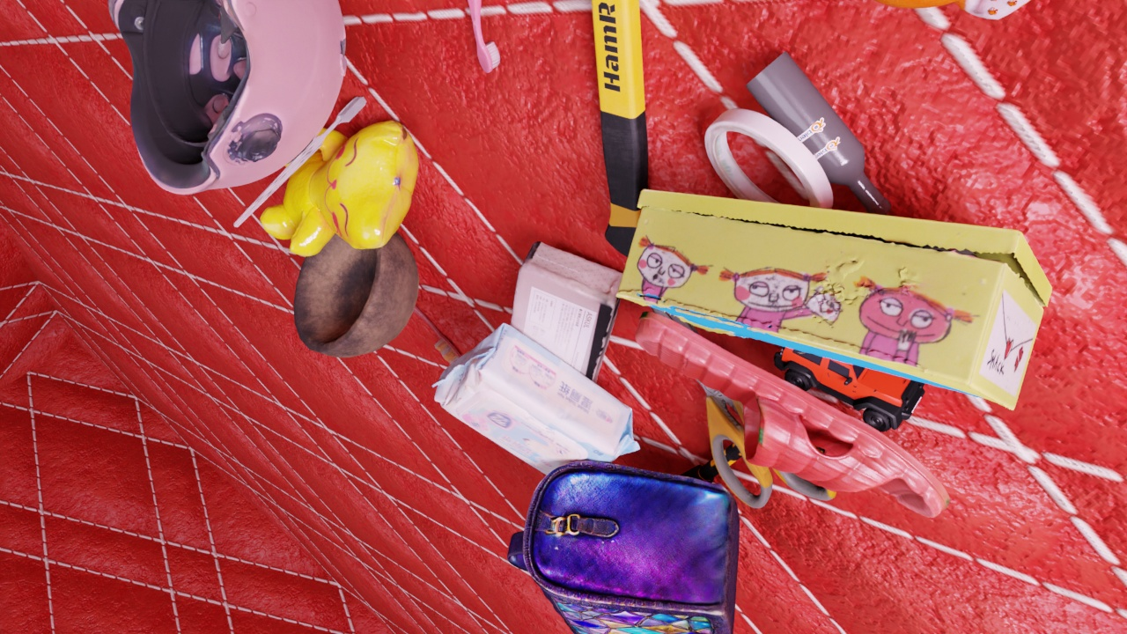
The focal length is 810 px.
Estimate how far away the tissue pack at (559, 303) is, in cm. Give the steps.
Endpoints: (604, 266), (567, 364)
Actual span ≈ 9.9 cm
Span in the image = √((604 − 567)² + (364 − 266)²) = 105 px
Depth = focal length × actual span / span in the image = 810 × 9.9 / 105 = 76.4 cm
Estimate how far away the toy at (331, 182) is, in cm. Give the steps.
Endpoints: (263, 211), (409, 210)
Actual span ≈ 14.7 cm
Span in the image = √((409 − 263)² + (211 − 210)²) = 146 px
Depth = focal length × actual span / span in the image = 810 × 14.7 / 146 = 81.6 cm
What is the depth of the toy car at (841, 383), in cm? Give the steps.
Endpoints: (773, 358), (922, 397)
Actual span ≈ 10.7 cm
Span in the image = √((922 − 773)² + (397 − 358)²) = 154 px
Depth = focal length × actual span / span in the image = 810 × 10.7 / 154 = 56.3 cm
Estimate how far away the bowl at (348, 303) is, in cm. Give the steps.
Endpoints: (294, 295), (418, 295)
Actual span ≈ 13.8 cm
Span in the image = 418 − 294 = 124 px
Depth = focal length × actual span / span in the image = 810 × 13.8 / 124 = 90.1 cm
